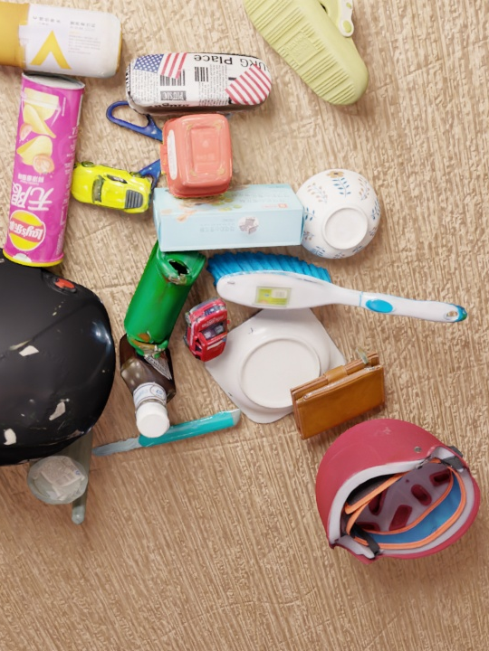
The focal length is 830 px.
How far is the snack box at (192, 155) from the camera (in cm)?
93.5
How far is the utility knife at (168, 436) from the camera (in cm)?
116.6
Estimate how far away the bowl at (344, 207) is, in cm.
102.3
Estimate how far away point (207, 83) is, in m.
0.881
